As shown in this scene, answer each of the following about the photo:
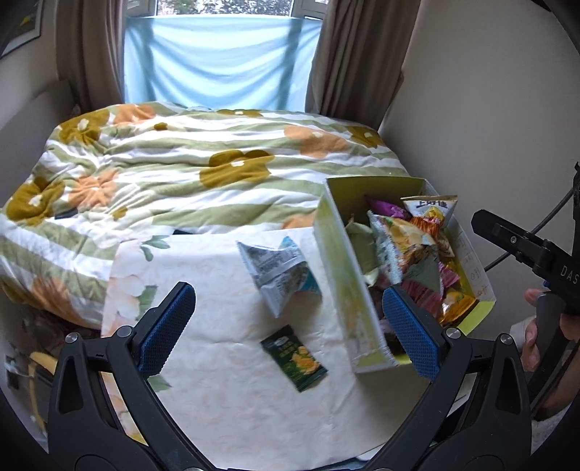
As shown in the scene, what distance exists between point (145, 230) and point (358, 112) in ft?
4.412

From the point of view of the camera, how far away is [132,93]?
98.6 cm

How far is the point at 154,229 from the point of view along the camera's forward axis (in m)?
0.624

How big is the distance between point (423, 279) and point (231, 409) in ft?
1.110

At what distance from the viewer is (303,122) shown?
1.171m

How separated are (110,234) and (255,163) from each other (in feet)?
2.019

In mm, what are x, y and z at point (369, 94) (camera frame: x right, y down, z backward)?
(481, -780, -1144)

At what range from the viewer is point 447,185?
0.830 m

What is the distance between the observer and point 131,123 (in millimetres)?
878

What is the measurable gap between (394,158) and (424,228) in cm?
89.1

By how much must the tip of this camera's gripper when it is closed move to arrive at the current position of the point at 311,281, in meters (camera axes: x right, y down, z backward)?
(0.034, 0.060, -0.220)

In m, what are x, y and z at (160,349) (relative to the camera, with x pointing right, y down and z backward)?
(-0.054, 0.052, -0.070)

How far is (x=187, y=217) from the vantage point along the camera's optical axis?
677 mm

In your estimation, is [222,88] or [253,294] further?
[222,88]

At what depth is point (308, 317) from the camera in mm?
350

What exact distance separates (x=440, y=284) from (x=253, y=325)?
29.3cm

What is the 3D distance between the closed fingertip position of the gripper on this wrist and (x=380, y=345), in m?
0.174

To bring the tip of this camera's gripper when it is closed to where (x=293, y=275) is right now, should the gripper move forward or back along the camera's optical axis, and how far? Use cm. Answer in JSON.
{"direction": "forward", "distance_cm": 18.5}

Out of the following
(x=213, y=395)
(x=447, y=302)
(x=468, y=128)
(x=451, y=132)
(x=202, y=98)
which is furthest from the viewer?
(x=202, y=98)

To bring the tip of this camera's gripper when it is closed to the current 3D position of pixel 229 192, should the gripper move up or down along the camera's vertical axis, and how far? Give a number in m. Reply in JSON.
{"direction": "up", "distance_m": 0.138}

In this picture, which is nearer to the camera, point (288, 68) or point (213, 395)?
point (213, 395)

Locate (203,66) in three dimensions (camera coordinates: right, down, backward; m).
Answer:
(-0.512, -0.920, -1.008)

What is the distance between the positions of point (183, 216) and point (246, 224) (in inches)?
8.40

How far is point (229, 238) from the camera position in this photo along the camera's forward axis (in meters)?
0.440

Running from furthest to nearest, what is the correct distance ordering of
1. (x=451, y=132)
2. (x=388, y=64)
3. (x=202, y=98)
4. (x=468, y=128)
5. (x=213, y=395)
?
(x=202, y=98)
(x=388, y=64)
(x=451, y=132)
(x=468, y=128)
(x=213, y=395)

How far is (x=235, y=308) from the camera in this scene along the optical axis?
0.343 metres

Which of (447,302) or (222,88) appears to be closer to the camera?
(447,302)
